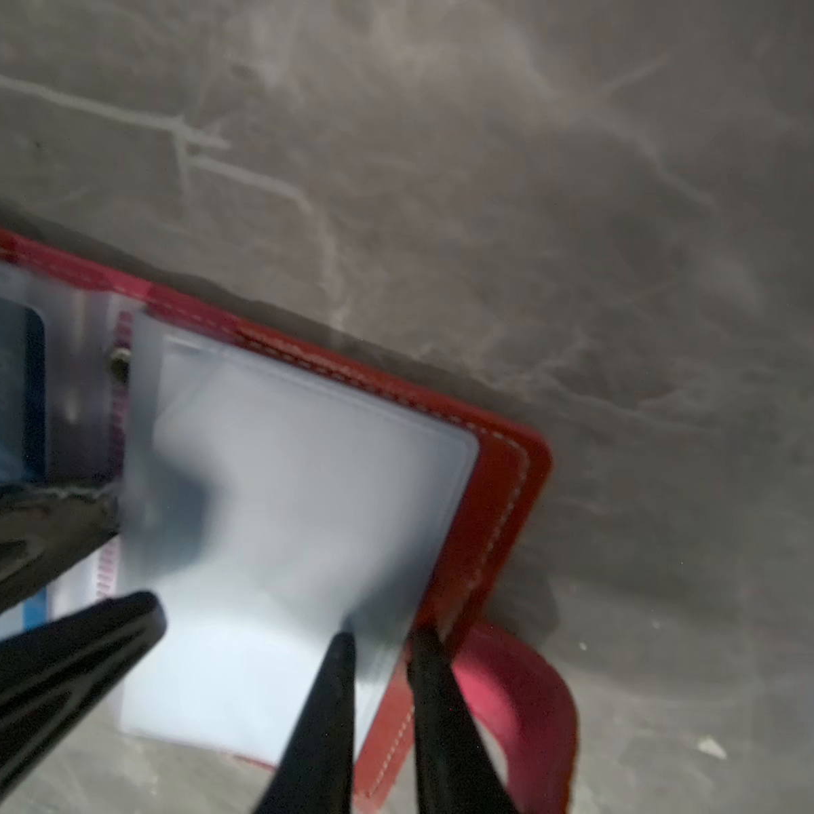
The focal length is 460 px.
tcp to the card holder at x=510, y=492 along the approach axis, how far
5 mm

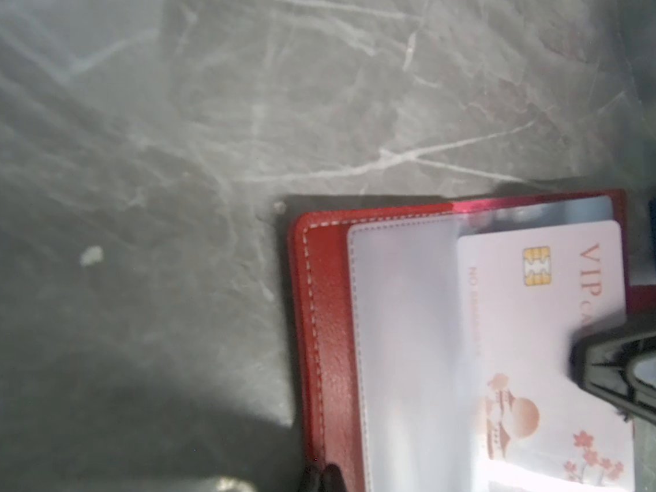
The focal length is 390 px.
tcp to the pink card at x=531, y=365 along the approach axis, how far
33 mm

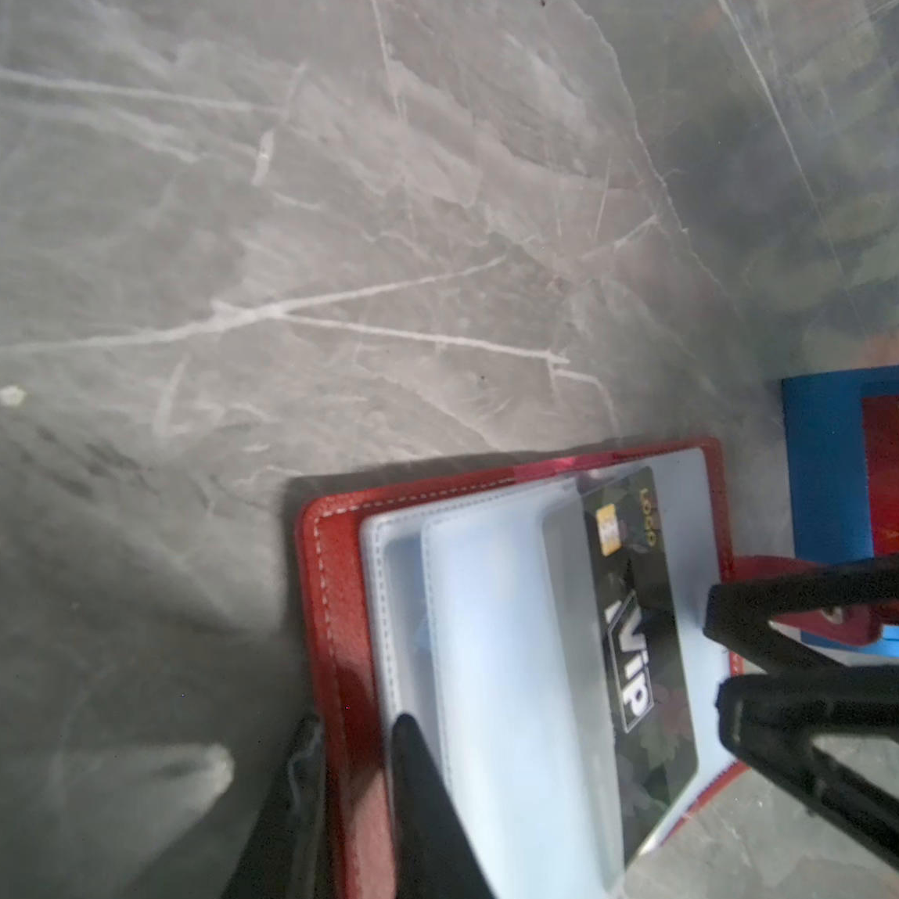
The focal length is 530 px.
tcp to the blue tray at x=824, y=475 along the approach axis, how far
118 mm

